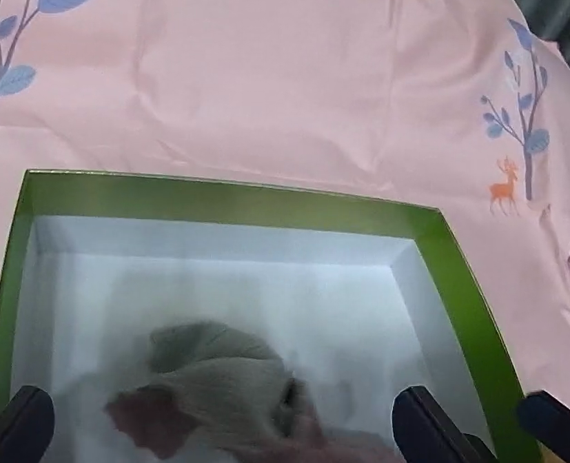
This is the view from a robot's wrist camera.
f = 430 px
1. From the pink printed cloth located at (x=229, y=38), how far is the spot at (x=48, y=238) (centimeters)? Answer in a sentence.
The 3D distance between the pink printed cloth located at (x=229, y=38) and the spot at (x=48, y=238) comes to 24.1 centimeters.
2. What distance separates the spot at (x=253, y=320) from the camera (centimeters)? Answer in a sentence.
The distance from the camera to the spot at (x=253, y=320) is 26.2 centimeters.
3. Find the depth of the pink printed cloth located at (x=229, y=38). (Unit: centimeters) Answer in a sentence.
The camera sees the pink printed cloth located at (x=229, y=38) at a depth of 35.6 centimeters.
4. How far from the camera would you say the green box located at (x=221, y=193) is (centimeters)? Answer in a sentence.
In this image, the depth of the green box located at (x=221, y=193) is roughly 23.2 centimeters.
5. the spot at (x=293, y=160) further from lens than the spot at (x=48, y=238)
(Y/N)
Y
6. I'd like to know the distance between the green box located at (x=221, y=193) and the spot at (x=195, y=247). (Unit: centimeters) Answer in a sentence.
As the crow flies, the green box located at (x=221, y=193) to the spot at (x=195, y=247) is 4.8 centimeters.
7. Which is at a greater distance from the camera, the spot at (x=233, y=256) or the spot at (x=187, y=32)? Answer in a sentence.
Of the spot at (x=233, y=256) and the spot at (x=187, y=32), the more distant from the viewpoint is the spot at (x=187, y=32).
